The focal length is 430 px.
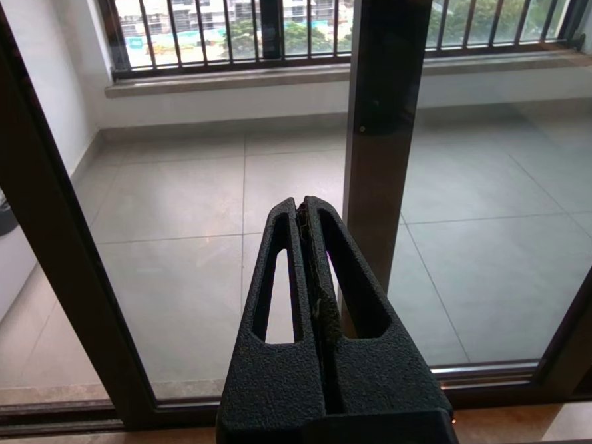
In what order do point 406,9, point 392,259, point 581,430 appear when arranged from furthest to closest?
point 581,430, point 392,259, point 406,9

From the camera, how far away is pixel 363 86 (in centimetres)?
49.7

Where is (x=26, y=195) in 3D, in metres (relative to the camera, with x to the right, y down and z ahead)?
(-0.360, -0.036, 0.547)

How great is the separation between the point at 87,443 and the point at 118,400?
0.191 metres

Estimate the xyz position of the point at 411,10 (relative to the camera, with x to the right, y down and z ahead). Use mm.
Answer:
(117, -216, 444)

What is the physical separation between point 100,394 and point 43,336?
28.2 centimetres

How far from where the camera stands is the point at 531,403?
37.83 inches

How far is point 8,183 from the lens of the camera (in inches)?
21.00

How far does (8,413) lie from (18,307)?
1.163ft

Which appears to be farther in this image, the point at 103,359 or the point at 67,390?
the point at 67,390

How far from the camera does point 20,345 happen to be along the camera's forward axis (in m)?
1.167

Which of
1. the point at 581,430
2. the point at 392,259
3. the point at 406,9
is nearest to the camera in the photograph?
the point at 406,9

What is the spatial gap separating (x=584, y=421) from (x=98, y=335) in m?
1.013

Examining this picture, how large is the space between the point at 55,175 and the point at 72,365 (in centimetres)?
79.3

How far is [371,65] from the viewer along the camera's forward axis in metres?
0.481

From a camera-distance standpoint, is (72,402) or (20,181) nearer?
(20,181)

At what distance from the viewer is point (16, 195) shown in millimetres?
545

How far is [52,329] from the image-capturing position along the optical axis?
120.3 centimetres

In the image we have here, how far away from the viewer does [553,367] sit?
2.591 feet

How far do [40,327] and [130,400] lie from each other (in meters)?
0.534

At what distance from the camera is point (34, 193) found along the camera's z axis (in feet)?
1.794

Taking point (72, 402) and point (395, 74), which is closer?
point (395, 74)

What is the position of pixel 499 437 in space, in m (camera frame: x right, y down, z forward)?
(0.430, 0.456, 0.924)
